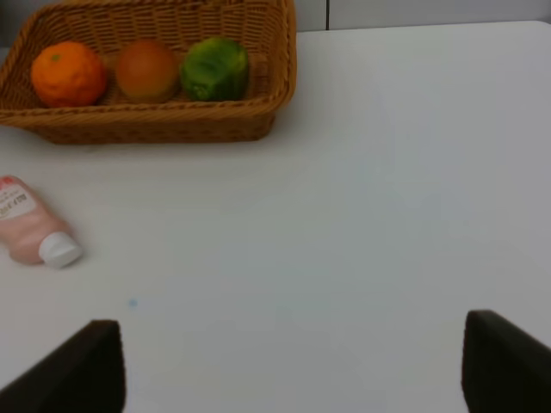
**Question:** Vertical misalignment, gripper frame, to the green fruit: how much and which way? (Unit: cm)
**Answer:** up by 1.2

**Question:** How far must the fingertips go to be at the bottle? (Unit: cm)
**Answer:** 36.5

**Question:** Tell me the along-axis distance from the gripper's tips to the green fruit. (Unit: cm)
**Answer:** 40.8

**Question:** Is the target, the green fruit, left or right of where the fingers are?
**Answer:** left

